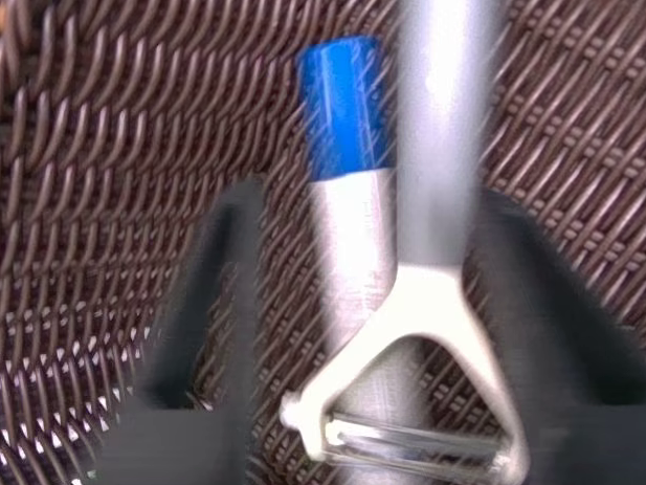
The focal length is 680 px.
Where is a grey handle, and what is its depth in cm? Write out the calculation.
Pixel: (448, 1)
Endpoints: (400, 97), (488, 100)
Apparent span = √((488 − 400)² + (100 − 97)²) = 88 px
True span ≈ 2.4 cm
Distance from the camera = focal length × true span / apparent span = 680 × 2.4 / 88 = 18.5 cm
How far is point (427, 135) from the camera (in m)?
0.183
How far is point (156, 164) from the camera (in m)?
0.205
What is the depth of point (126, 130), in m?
0.189
